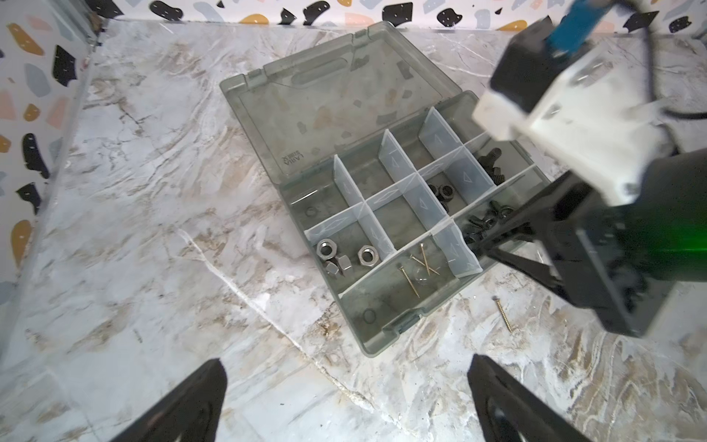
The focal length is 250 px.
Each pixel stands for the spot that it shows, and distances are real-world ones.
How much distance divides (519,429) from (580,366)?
334 mm

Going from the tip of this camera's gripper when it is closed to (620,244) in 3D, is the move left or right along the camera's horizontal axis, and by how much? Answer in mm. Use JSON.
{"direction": "right", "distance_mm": 134}

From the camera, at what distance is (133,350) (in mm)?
263

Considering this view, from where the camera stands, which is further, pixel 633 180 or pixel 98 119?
pixel 98 119

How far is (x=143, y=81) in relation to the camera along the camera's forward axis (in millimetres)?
366

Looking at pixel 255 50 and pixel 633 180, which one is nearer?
pixel 633 180

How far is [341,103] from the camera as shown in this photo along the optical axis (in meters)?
0.38

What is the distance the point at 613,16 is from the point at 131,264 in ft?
2.96

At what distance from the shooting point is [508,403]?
70mm

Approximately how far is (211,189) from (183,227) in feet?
0.18

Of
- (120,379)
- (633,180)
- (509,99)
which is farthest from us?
(120,379)

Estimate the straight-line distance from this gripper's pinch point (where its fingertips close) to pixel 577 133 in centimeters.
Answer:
15.5

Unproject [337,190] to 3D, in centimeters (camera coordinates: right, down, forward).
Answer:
(-1.6, -5.2, 33.6)

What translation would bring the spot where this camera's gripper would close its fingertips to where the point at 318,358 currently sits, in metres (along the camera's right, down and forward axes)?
(-0.033, 0.079, 0.180)

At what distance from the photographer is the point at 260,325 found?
11.01 inches

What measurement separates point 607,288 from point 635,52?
0.65 m

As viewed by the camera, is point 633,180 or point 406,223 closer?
point 633,180

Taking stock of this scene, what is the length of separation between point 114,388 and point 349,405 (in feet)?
0.79

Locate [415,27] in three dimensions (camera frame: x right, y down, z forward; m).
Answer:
(0.126, -0.365, 0.471)

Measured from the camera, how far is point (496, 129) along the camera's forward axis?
0.15m

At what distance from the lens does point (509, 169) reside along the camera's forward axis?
13.09 inches

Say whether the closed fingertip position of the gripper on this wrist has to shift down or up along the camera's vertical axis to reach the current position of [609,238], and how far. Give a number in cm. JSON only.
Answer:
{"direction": "up", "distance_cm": 4.8}

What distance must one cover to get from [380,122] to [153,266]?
0.35 meters

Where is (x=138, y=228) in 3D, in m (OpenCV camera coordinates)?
(-0.257, -0.005, 0.302)

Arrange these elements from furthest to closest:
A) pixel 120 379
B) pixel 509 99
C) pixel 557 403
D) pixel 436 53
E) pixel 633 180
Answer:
pixel 436 53 → pixel 557 403 → pixel 120 379 → pixel 509 99 → pixel 633 180

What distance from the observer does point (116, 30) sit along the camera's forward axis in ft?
1.28

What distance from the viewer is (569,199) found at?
0.14 meters
